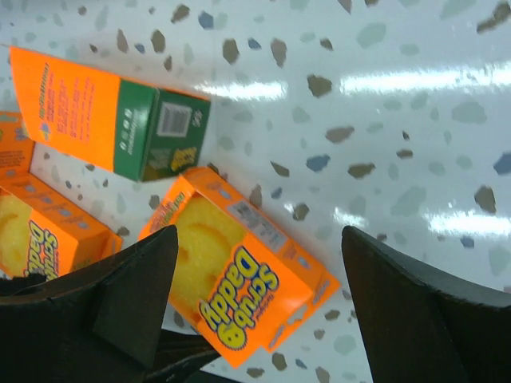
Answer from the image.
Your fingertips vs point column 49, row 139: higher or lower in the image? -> Lower
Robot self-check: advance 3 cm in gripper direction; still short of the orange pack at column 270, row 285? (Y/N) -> N
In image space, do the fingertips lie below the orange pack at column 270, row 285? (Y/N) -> N
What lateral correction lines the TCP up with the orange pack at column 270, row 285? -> Right: 0.7 cm
